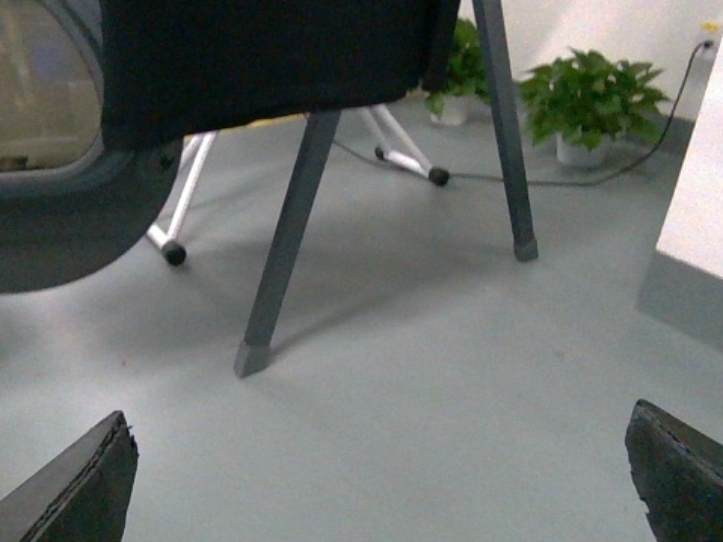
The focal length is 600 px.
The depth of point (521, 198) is 1.163 m.
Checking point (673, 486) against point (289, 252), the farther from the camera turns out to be point (289, 252).
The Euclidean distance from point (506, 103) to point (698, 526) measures 1.036 m.
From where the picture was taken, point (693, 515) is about 0.087 m away.
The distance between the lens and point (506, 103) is 1.051 m.
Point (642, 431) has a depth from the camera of 0.100 m.
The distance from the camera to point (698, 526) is 0.086 m.
